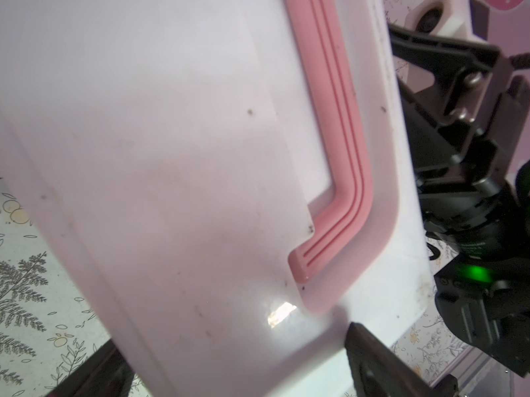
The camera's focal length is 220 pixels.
(1) need to line up on the pink handle at column 318, row 20, how much each way
In cm, please.
Solution: Right: 2.6 cm, up: 10.6 cm.
(2) Determine the axial distance between the fingertips and the pink handle at column 318, row 20. In cm, please.
Solution: 3.0 cm.
